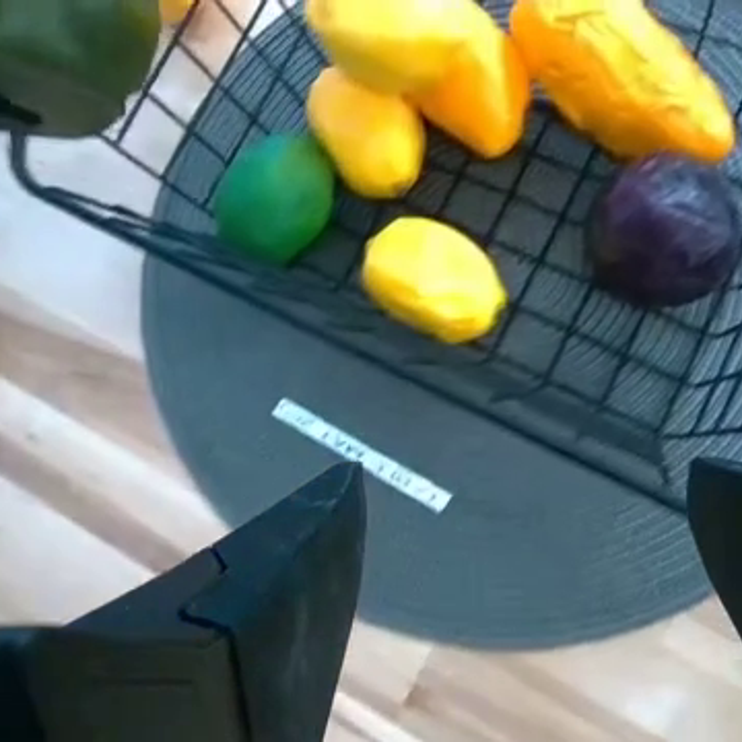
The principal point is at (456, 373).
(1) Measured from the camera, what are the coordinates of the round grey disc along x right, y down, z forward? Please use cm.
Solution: (0.4, 6.6, 31.2)
